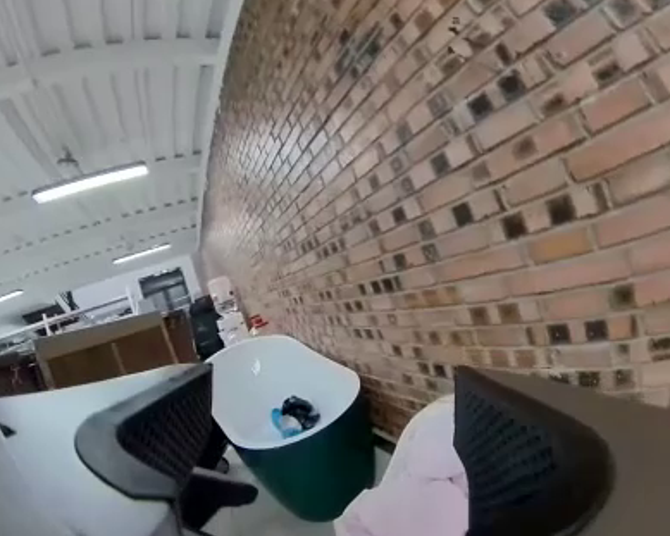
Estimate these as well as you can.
How far apart, point to point, are the spot at (476, 64) and the green-based tub at (243, 380)?
Answer:
It's about 1.98m.
closer to camera: the spot at (186, 245) or the spot at (329, 380)?
Answer:
Should be the spot at (329, 380).
